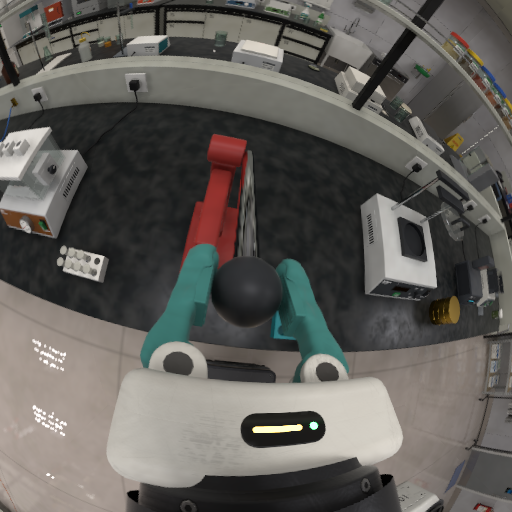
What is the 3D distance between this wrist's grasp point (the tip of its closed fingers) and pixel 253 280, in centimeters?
3.1

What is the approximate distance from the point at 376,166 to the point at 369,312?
2.009 ft

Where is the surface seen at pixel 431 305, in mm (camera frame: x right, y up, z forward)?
(682, -192, 649)

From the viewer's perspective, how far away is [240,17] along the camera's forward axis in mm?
1443

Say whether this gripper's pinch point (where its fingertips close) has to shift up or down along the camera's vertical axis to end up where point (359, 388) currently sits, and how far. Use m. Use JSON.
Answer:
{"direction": "down", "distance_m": 0.028}

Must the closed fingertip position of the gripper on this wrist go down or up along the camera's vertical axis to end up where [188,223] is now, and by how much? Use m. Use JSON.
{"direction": "up", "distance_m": 0.090}

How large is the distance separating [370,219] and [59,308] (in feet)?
5.900

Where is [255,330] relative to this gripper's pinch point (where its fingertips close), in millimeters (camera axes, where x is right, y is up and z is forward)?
(5, -168, 377)

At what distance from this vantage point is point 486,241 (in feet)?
3.299

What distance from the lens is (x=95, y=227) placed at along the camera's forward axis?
1.546 ft

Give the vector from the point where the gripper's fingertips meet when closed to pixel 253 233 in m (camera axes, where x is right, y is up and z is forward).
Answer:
(0.004, 0.021, 0.012)

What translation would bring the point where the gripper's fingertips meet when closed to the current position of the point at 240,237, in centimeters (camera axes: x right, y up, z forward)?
(-0.4, 1.9, 0.9)

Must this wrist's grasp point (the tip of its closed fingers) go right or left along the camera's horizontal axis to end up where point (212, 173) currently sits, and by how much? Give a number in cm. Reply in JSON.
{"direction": "left", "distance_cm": 6.1}

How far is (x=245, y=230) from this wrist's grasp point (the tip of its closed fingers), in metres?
0.027

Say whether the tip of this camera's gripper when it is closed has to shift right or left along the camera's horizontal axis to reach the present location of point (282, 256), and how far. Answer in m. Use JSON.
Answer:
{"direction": "right", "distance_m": 0.074}

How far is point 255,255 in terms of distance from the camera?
4.73 inches

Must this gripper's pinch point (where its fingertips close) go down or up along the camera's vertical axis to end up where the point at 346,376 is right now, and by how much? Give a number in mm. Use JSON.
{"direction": "down", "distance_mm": 36}

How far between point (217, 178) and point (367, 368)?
1751mm

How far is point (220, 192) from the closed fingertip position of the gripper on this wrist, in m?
0.217

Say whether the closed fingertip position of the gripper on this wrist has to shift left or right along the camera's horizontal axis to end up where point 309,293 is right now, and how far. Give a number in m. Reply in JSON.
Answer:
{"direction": "right", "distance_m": 0.033}
